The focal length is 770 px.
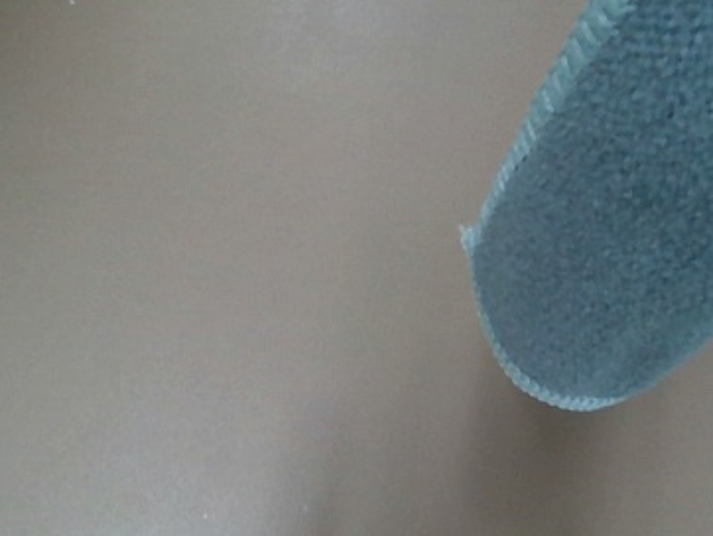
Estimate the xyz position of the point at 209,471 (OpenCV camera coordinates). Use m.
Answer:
(-0.072, 0.100, 0.378)

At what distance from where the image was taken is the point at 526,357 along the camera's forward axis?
0.223 m

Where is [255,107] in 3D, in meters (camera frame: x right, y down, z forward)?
(-0.059, -0.094, 0.456)

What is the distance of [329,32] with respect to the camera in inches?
18.92

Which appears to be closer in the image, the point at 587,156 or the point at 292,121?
the point at 587,156

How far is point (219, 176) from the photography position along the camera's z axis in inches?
17.24

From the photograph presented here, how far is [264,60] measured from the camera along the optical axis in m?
0.469

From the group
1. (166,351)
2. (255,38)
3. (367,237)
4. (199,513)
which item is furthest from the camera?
(255,38)

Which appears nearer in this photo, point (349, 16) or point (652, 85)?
point (652, 85)

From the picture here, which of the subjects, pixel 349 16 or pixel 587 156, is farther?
pixel 349 16

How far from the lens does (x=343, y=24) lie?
0.484 metres

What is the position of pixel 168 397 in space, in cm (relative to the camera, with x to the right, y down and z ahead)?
(-9.4, 6.5, 38.9)

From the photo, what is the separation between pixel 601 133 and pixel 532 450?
26.7 centimetres

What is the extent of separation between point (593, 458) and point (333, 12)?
310 millimetres

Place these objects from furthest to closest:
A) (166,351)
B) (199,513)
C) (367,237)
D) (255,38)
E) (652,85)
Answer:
1. (255,38)
2. (367,237)
3. (166,351)
4. (199,513)
5. (652,85)

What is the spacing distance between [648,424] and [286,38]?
0.311 metres

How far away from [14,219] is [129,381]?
110 mm

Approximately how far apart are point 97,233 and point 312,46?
172 mm

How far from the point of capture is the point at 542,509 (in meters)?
0.383

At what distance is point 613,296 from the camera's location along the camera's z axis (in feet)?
0.643

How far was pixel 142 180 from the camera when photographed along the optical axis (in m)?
0.433

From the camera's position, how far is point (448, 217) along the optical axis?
1.446 ft

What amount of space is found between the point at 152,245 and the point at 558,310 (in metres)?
0.271
